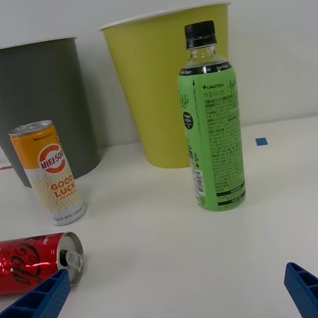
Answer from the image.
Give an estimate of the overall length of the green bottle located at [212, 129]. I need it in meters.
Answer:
0.205 meters
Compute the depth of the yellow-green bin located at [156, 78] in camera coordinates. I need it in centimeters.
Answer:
42.3 centimeters
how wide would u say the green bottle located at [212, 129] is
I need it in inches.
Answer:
2.3 inches
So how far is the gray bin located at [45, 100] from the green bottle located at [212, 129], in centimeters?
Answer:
30.0 centimeters
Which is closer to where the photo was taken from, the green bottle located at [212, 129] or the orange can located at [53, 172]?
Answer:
the green bottle
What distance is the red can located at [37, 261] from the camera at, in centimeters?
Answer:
26.6 centimeters
